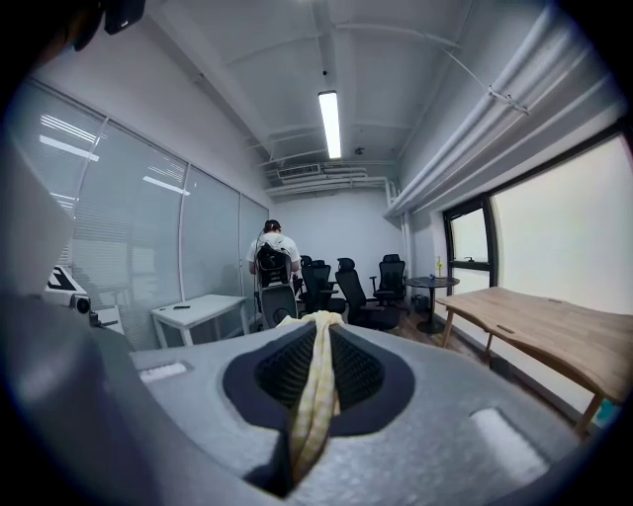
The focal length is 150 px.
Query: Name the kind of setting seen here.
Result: An office-like room
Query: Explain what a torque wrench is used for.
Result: A torque wrench is used to tighten bolts or nuts to a specific torque.
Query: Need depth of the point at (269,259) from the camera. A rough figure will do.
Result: ~143 centimetres.
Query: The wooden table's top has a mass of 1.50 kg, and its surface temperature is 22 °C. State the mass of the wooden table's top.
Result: 1.50 kg
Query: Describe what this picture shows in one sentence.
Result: A wide-angle view past a grey gripper with a pale yellowish strip of material in its middle shows a room with tables, black office chairs and a person in a white top facing away.
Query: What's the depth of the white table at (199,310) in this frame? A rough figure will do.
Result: ~114 centimetres.
